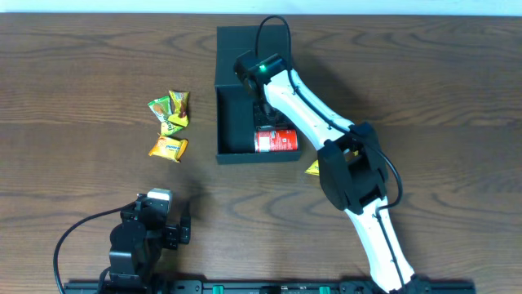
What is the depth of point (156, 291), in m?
0.68
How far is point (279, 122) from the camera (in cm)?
82.9
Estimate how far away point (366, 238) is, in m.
0.63
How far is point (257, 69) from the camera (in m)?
0.67
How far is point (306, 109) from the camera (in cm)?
59.9
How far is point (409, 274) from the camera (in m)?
0.67
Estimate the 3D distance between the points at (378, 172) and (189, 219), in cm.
37.2
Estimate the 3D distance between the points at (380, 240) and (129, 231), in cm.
41.6
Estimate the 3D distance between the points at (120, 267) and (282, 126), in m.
0.44
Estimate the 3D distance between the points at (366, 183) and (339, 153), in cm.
8.0
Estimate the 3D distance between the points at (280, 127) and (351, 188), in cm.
31.1
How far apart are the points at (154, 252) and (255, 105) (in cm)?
38.3
